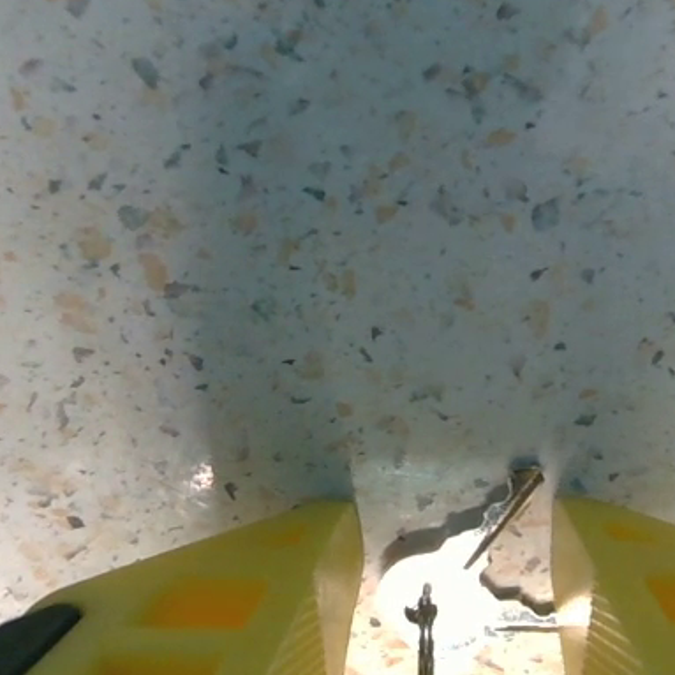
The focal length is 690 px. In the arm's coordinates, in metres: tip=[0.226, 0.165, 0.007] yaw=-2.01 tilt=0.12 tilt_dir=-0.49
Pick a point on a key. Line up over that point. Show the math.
Key: at (496, 520)
Going straight down, the gripper lands at: (449, 533)
Gap right in the image ~ 0.006 m
Gap up in the image ~ 0.002 m
Image right, in the arm's axes = (cos(yaw), sin(yaw)) = (cos(-2.01), sin(-2.01)) = (-0.425, -0.905)
Image up, in the arm's axes = (-sin(yaw), cos(yaw)) = (0.905, -0.425)
Move = gap right * image right + gap up * image up = 0.006 * (-0.425, -0.905) + 0.002 * (0.905, -0.425) = (-0.001, -0.006) m
New position = tip + move = (0.226, 0.165) + (-0.001, -0.006) = (0.225, 0.159) m
Length of the move = sqrt((-0.001)**2 + (-0.006)**2) = 0.006 m
Lined up to begin with (within 0.02 m)? 0.006 < 0.02, so yes
